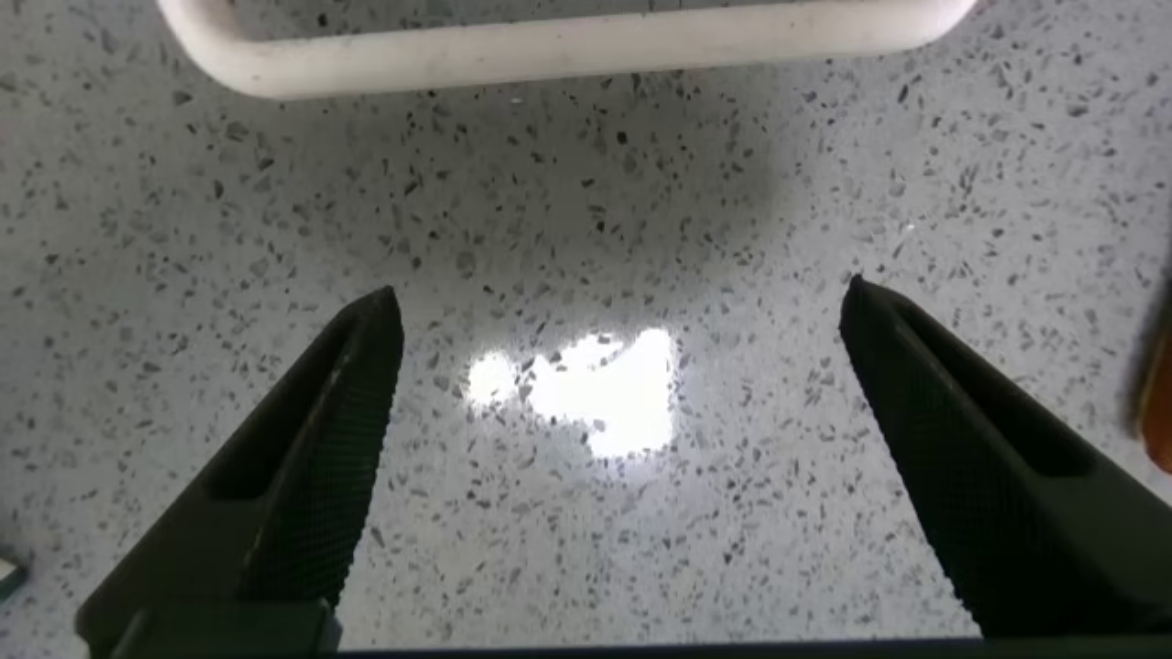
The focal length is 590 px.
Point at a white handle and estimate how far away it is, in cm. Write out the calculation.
Pixel: (819, 28)
Opposite edges: (185, 49), (911, 49)
Span in the image = 911 − 185 = 726 px
Real span ≈ 13.3 cm
Depth = focal length × real span ÷ span in the image = 590 × 13.3 ÷ 726 = 10.8 cm
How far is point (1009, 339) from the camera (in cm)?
17.7
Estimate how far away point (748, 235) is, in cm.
16.2
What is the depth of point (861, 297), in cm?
11.0
